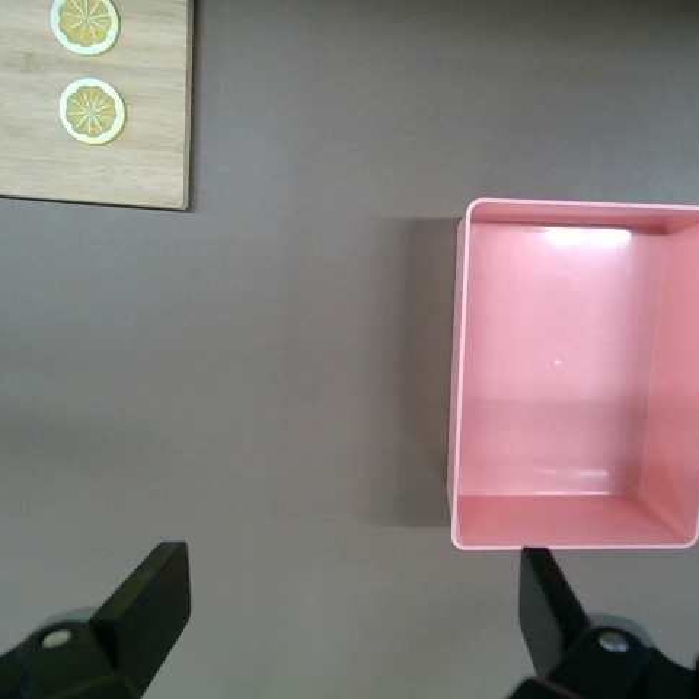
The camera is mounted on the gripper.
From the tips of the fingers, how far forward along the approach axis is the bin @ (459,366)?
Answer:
35.1 cm from the fingertips.
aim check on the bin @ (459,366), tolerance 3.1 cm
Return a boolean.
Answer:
False
